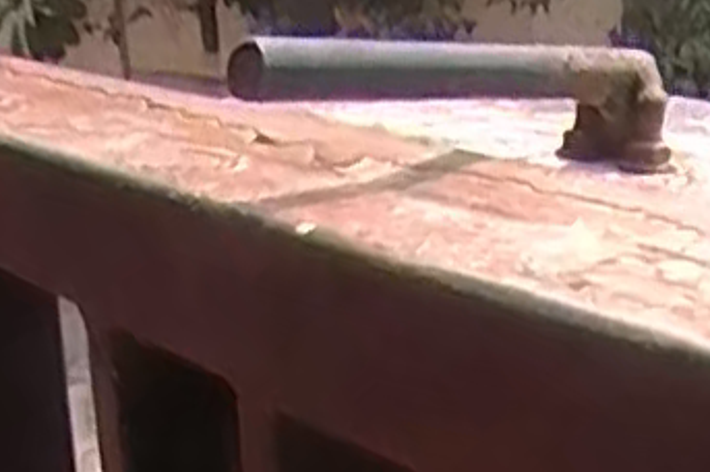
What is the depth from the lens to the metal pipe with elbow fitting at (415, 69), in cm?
24.8
